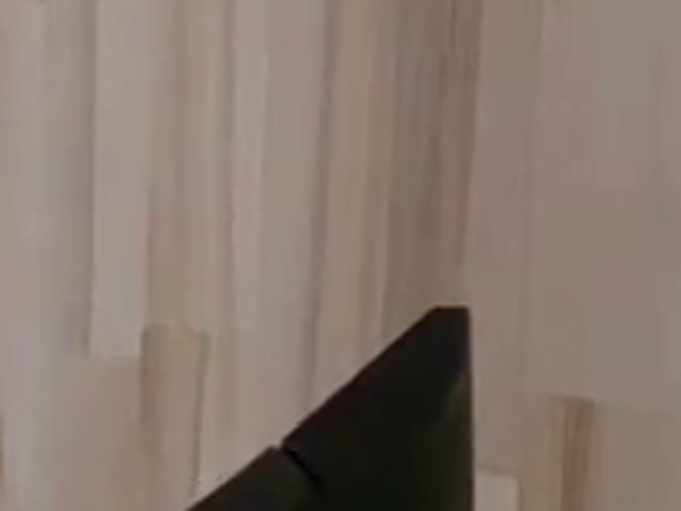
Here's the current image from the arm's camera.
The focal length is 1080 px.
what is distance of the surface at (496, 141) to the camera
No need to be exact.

I'd say 313 millimetres.

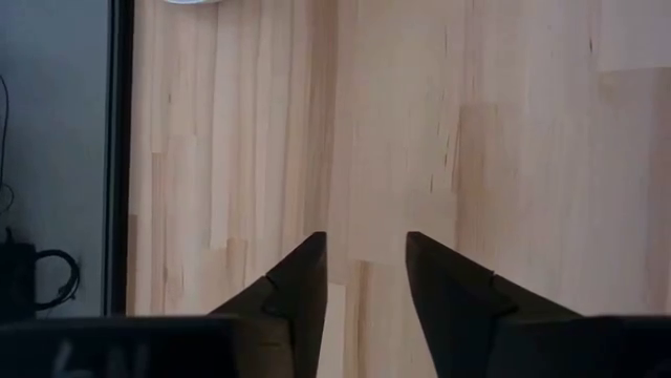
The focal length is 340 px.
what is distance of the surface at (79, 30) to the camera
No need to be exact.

I'd say 454 millimetres.

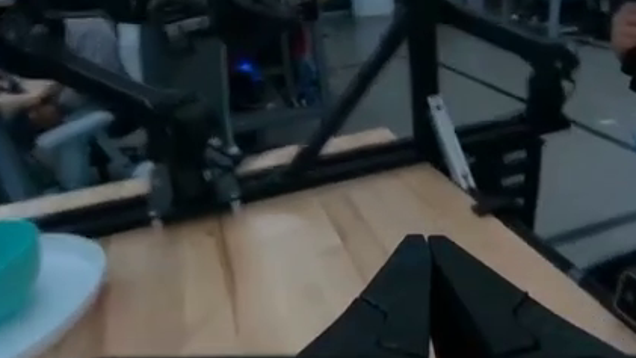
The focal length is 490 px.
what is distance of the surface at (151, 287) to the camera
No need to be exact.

I'd say 587 millimetres.

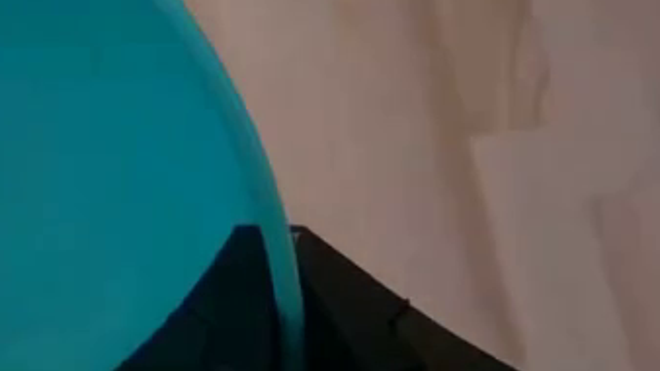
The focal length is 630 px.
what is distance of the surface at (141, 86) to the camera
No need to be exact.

I'd say 106 millimetres.

